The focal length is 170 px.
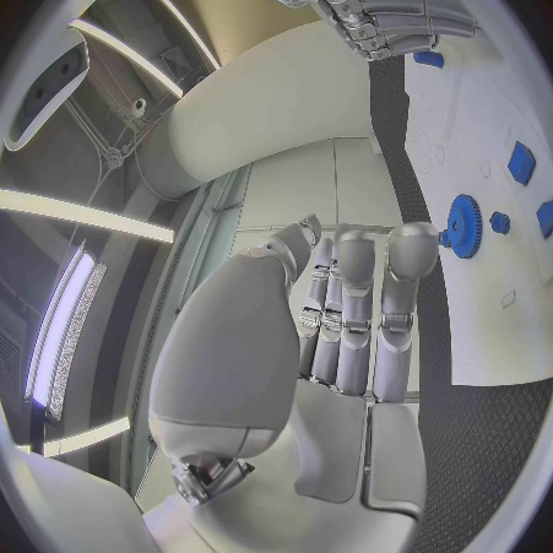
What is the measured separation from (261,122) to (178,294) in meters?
1.443

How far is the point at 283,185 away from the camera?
4.516 ft

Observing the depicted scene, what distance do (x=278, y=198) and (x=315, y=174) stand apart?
351 millimetres

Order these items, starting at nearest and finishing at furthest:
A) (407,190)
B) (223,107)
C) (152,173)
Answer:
(407,190), (223,107), (152,173)

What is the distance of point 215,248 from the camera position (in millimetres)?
1758

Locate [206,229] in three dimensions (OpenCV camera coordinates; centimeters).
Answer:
(-86.4, -46.5, 193.5)

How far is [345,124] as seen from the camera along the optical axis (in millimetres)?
1040

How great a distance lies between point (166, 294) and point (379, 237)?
5.756ft

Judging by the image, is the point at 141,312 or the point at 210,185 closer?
the point at 141,312

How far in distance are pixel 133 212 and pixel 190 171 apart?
27.00 inches

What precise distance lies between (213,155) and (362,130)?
1276 mm

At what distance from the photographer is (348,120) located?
1006 mm

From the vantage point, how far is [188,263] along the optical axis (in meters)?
1.640

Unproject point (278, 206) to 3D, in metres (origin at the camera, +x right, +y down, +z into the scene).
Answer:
(0.019, -0.455, 1.311)

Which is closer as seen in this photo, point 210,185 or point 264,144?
point 264,144

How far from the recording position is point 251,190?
1.518 m

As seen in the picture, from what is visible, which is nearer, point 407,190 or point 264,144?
point 407,190

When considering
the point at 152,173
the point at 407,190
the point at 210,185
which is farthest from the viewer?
the point at 210,185

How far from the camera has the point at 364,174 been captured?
1115 millimetres

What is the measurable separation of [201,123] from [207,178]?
515 mm

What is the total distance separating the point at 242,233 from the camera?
1.359 meters

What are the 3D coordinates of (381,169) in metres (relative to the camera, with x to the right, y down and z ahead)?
(0.834, -0.687, 1.073)

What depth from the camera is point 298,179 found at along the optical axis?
4.395 ft
